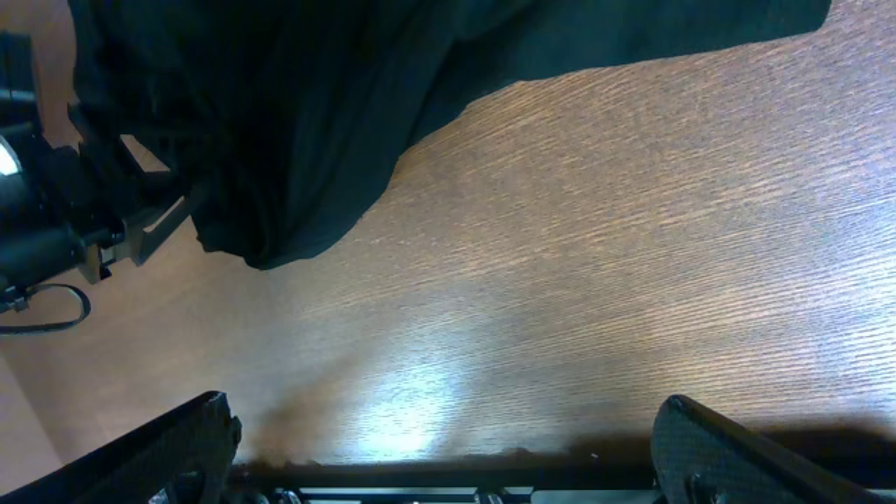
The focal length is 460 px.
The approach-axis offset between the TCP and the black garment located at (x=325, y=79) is 24.0cm.
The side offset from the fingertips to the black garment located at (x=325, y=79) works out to 7.8cm left.
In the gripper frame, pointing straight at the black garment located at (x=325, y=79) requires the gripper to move up.
